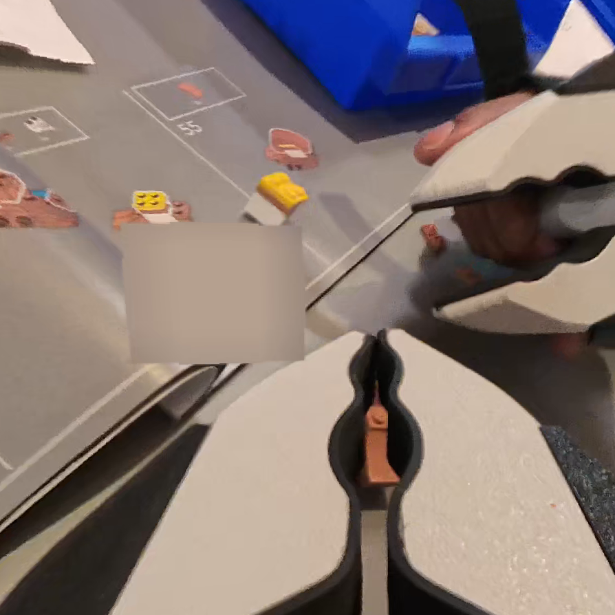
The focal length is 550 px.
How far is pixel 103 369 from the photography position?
13.9cm

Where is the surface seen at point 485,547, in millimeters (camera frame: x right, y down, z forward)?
(24, 32, 67)

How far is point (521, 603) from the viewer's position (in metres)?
0.059

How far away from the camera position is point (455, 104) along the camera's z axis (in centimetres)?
42.0

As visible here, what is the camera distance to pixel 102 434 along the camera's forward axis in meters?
0.132

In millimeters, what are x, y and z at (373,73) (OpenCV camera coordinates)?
(39, -121, 317)

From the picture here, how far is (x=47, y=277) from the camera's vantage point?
146 millimetres

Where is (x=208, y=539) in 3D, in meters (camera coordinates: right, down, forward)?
(-0.013, 0.032, 0.073)

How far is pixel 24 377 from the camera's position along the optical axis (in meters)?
0.135

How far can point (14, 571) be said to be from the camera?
0.134 meters

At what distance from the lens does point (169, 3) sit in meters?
0.335

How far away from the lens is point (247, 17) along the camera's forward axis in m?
0.364
